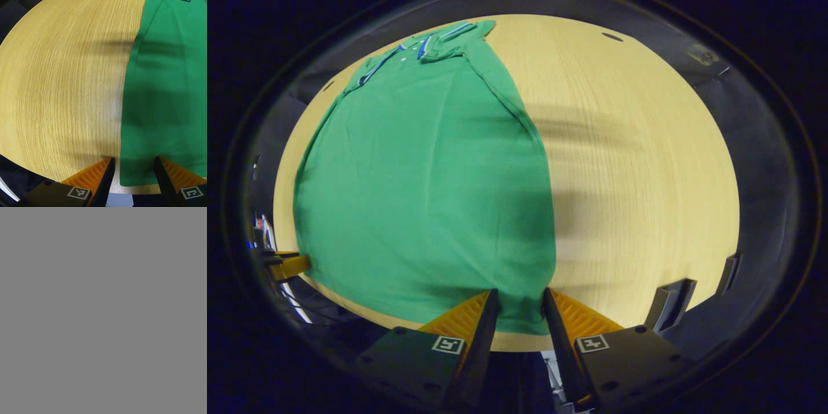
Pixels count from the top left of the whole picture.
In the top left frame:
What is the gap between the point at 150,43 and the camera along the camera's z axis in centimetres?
12.2

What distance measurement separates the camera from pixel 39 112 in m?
0.150

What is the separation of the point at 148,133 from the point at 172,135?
0.027m

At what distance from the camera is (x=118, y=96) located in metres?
0.129

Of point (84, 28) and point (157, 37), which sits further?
point (84, 28)

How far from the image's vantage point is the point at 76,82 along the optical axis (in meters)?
0.140

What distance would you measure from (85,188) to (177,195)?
0.232ft

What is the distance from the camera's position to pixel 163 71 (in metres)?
0.117

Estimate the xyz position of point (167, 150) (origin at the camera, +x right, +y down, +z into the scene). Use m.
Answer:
(0.069, 0.060, 0.112)

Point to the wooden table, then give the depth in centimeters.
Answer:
[54, 85], 14.7 centimeters

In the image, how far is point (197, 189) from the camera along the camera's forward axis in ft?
0.142

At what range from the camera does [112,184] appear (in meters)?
0.130

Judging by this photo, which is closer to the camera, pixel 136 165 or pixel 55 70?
pixel 136 165

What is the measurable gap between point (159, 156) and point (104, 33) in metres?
0.186

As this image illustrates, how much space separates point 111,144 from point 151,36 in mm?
153

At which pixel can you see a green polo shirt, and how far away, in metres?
(199, 85), 0.106 metres

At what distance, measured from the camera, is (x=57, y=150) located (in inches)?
5.71

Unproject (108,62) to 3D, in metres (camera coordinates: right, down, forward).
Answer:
(0.003, -0.054, 0.134)
